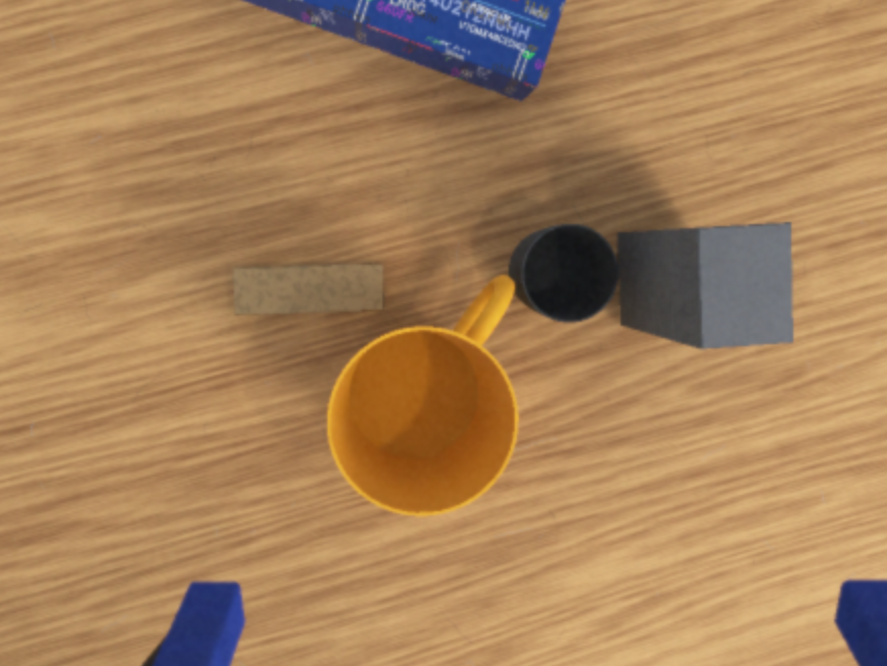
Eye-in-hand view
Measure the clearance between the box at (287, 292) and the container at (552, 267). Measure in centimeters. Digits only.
7

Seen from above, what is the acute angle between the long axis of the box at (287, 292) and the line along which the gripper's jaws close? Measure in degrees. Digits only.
1

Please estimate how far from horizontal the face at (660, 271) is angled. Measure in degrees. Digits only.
90

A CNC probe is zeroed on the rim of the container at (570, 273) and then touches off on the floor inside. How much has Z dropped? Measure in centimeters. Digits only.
5

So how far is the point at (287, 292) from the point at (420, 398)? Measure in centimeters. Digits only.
10

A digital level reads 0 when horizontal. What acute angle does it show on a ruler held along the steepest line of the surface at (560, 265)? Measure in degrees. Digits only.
0

